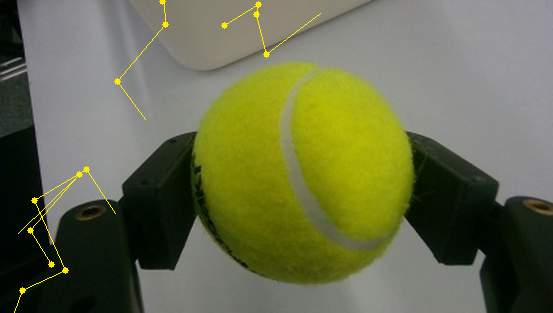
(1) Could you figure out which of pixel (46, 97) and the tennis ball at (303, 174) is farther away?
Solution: pixel (46, 97)
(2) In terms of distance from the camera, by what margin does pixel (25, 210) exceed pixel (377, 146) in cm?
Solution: 24.7 cm
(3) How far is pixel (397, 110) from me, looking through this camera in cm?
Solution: 21.5 cm
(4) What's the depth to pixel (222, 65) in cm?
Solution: 23.2 cm
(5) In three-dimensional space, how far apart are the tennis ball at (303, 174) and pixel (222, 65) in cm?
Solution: 19.2 cm
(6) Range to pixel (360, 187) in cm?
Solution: 6.7 cm
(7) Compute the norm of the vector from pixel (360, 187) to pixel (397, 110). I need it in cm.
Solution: 17.1 cm
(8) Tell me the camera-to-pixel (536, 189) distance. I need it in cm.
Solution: 18.8 cm
